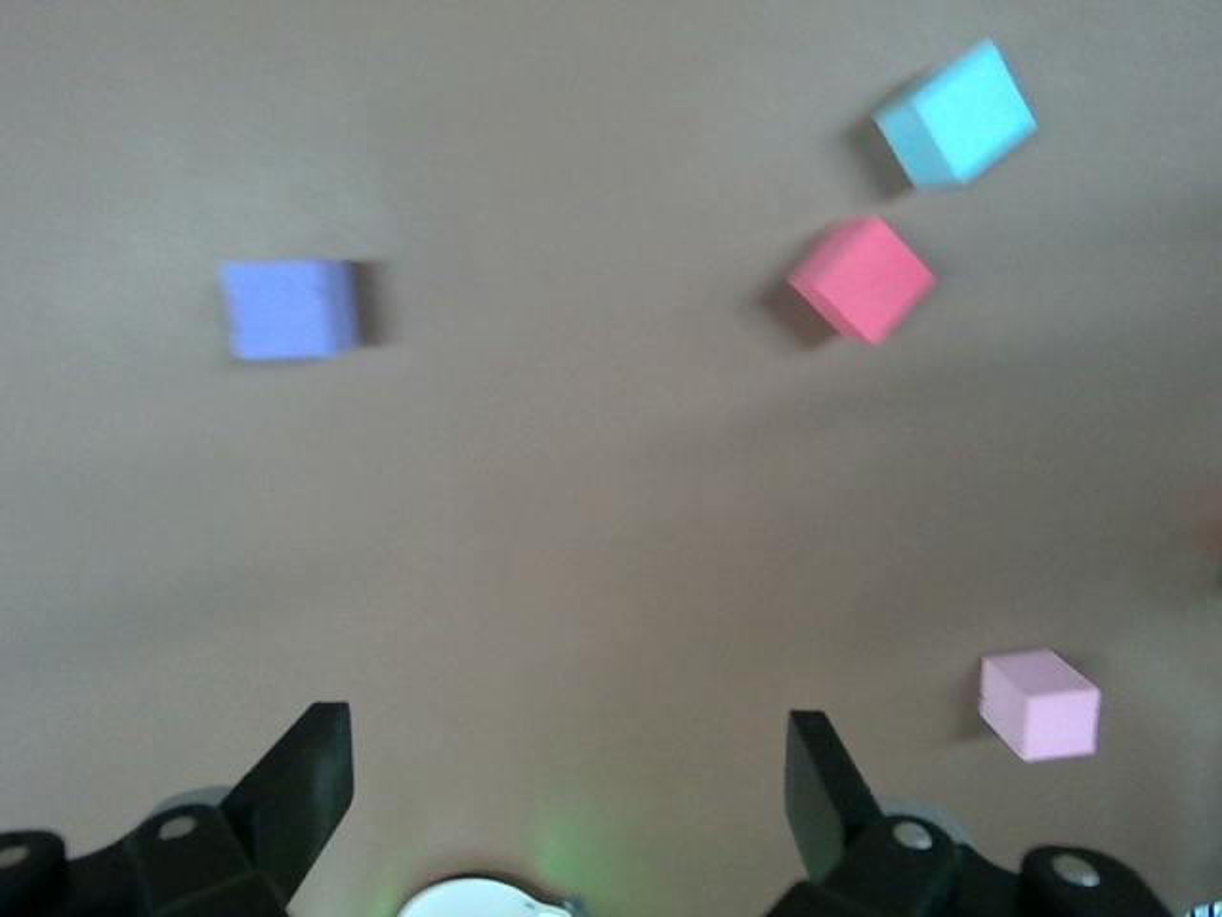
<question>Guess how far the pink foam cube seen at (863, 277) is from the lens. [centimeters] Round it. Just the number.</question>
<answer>49</answer>
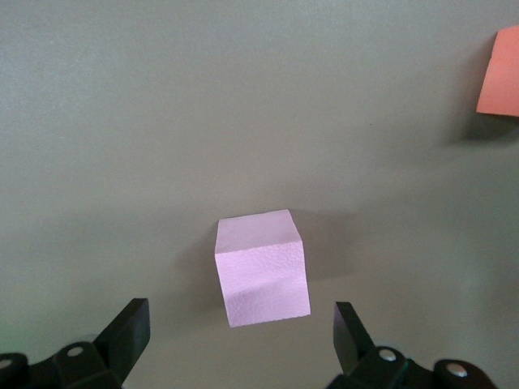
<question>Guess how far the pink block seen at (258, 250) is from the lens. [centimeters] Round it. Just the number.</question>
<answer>20</answer>
